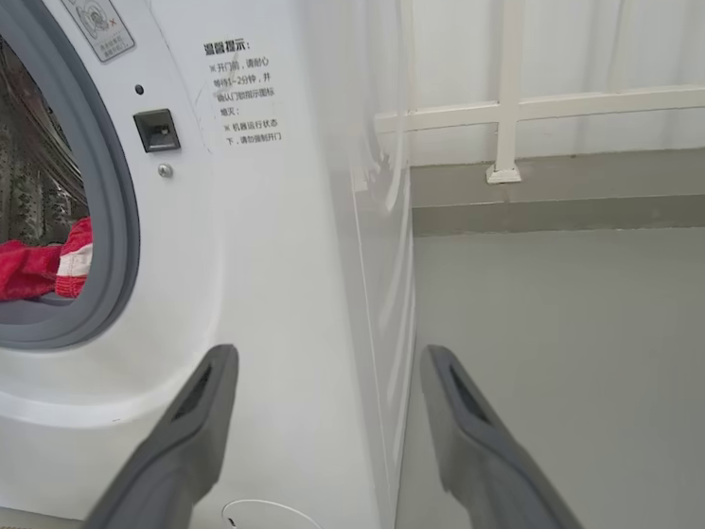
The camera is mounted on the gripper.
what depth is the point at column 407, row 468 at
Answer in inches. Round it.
21 inches
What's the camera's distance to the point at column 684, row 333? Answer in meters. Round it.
0.68 meters
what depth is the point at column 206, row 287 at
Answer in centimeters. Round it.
30 centimeters
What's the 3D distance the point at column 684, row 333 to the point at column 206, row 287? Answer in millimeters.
692 millimeters
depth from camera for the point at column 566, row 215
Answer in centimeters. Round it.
95 centimeters
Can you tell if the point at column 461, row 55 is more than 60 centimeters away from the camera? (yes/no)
yes
